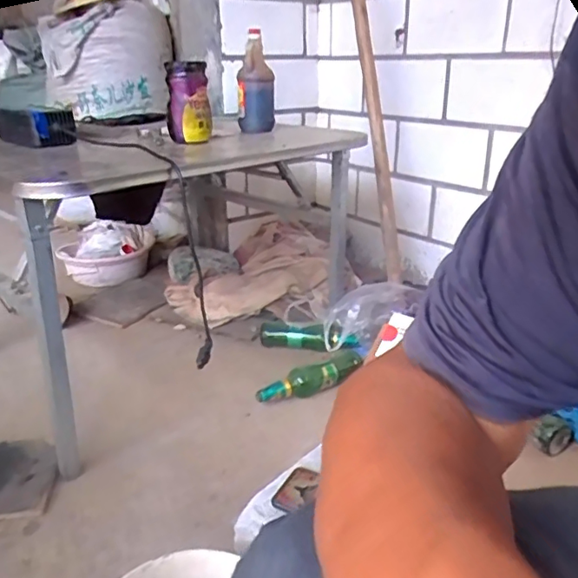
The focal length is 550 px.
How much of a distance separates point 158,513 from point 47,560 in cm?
18.0

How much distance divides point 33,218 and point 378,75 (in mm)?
924

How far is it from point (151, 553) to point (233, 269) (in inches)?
39.87

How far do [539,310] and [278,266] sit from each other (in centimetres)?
137.3

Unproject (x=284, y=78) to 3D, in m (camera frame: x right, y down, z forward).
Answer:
(-0.013, -0.581, 1.525)

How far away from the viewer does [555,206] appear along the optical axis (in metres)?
0.221

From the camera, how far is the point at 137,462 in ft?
3.516

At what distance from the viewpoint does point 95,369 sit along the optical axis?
1.340m

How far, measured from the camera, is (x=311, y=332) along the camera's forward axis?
4.728 feet

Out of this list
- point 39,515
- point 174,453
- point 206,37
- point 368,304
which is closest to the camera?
point 39,515

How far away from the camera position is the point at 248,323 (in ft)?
5.074

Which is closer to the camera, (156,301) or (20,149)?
(20,149)

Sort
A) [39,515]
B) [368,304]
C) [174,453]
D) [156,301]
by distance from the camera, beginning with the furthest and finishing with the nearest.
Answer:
1. [156,301]
2. [368,304]
3. [174,453]
4. [39,515]

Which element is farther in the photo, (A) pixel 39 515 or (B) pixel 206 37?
(B) pixel 206 37

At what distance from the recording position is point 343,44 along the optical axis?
5.072 ft

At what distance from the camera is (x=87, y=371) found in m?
1.327

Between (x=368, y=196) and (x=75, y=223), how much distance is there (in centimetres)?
126.7

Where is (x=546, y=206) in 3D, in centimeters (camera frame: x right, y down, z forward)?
(10.4, -3.4, 22.4)

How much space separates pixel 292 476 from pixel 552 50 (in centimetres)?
96.4

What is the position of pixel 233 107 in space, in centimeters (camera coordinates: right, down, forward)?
(-15.8, -52.0, 158.2)

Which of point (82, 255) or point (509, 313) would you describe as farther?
point (82, 255)

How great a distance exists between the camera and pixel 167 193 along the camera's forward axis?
1.871 metres

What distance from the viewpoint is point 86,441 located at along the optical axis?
3.613 ft
